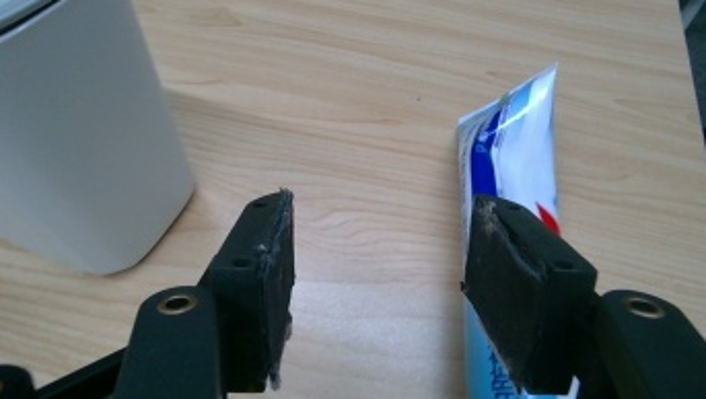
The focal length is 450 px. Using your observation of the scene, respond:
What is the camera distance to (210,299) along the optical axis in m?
0.07

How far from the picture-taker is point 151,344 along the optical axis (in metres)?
0.06

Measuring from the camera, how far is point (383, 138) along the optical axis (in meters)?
0.25

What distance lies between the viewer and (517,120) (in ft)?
0.67

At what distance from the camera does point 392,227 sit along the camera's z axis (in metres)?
0.21

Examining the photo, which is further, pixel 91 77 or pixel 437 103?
pixel 437 103

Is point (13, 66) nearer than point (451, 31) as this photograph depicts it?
Yes

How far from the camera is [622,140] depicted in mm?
247

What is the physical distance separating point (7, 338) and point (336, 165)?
16.2 centimetres

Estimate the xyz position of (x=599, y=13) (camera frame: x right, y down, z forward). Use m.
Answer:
(0.177, -0.134, 0.327)

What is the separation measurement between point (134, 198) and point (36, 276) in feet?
0.21

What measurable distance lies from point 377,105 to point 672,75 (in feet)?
0.62

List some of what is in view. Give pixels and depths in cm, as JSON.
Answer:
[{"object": "blue-and-white toothpaste tube", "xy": [511, 161], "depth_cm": 19.7}]

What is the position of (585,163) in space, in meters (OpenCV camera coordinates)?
(0.122, -0.019, 0.237)

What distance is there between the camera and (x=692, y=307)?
0.615 ft

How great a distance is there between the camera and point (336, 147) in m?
0.24

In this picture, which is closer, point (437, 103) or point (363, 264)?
point (363, 264)
